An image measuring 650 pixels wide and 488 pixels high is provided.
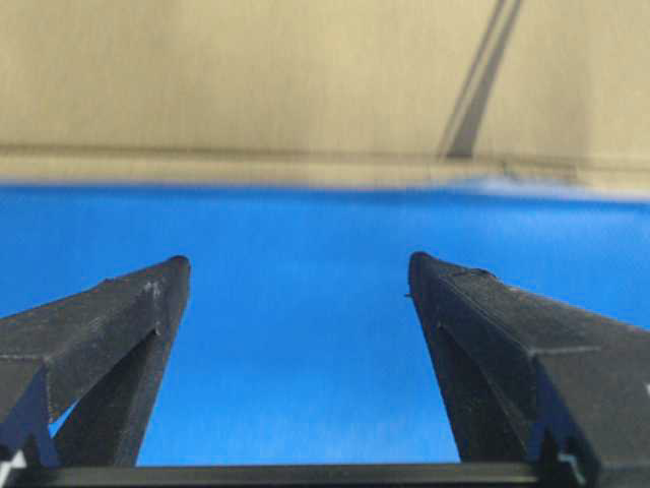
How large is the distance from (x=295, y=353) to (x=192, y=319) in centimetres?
3.2

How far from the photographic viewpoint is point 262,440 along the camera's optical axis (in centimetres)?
19.5

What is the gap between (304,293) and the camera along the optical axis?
0.191 metres

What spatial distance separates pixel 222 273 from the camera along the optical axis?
0.190 m

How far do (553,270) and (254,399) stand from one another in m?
0.096

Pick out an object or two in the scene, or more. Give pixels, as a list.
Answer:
- box wall (255, 80)

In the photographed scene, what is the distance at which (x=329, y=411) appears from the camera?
0.194 m

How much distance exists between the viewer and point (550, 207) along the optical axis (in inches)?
7.34

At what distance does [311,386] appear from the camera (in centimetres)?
19.4

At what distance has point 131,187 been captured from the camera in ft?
0.605

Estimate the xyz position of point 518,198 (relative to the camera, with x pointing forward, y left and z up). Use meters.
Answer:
(0.186, -0.059, 0.012)

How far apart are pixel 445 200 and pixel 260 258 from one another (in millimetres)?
56

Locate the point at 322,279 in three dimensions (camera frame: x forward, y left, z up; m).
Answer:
(0.190, -0.003, -0.012)

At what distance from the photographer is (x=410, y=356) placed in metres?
0.193

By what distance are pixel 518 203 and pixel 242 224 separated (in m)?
0.080
